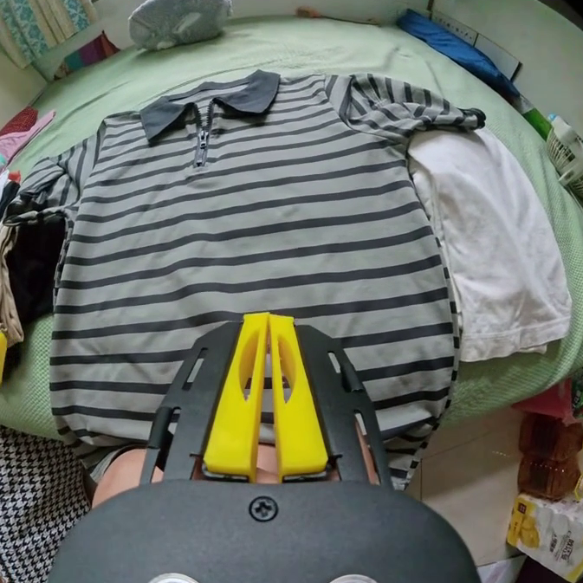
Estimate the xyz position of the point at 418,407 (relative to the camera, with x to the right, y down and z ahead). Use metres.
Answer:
(0.147, 0.125, 0.230)

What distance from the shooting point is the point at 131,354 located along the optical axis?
242mm

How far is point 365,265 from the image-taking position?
0.27 metres

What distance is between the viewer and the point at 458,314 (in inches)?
9.10

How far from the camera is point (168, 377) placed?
233mm

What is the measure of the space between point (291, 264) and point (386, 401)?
18.4cm

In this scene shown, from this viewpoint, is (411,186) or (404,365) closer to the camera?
(404,365)

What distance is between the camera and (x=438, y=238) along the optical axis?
0.25 metres

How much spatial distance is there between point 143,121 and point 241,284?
416mm

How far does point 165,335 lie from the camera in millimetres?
247

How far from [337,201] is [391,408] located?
251mm

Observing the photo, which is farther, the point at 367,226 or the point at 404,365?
the point at 367,226

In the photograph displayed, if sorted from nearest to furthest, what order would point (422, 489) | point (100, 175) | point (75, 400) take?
point (75, 400)
point (100, 175)
point (422, 489)

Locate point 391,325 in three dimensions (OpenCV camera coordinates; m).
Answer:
(0.107, 0.034, 0.245)

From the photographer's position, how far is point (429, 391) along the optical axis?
8.91 inches

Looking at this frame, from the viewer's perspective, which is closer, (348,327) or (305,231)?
(348,327)

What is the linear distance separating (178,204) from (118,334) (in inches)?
7.59

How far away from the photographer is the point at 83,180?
310 millimetres

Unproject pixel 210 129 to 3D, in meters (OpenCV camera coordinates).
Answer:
(-0.132, -0.281, 0.352)

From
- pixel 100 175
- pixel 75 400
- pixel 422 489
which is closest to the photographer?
pixel 75 400

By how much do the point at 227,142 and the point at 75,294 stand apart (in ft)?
1.07

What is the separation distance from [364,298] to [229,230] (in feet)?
0.59

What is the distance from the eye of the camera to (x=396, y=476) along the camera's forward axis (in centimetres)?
23.9
